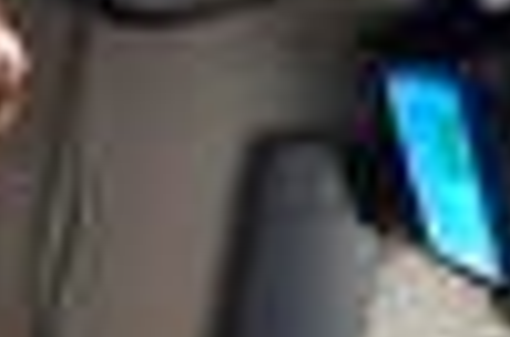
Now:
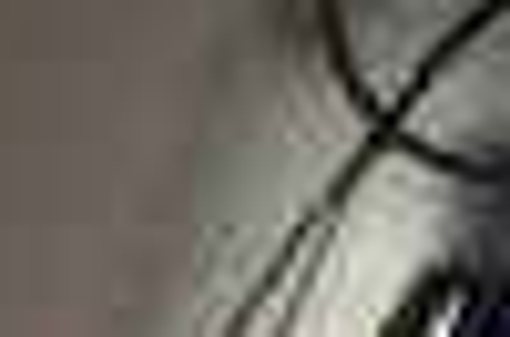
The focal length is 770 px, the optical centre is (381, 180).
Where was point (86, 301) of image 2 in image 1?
out of view
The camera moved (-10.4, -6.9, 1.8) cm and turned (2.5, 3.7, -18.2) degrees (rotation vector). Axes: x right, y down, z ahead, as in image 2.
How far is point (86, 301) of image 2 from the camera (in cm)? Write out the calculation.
In image 1: out of view, so can't triangulate
Depth ≈ 27.8 cm
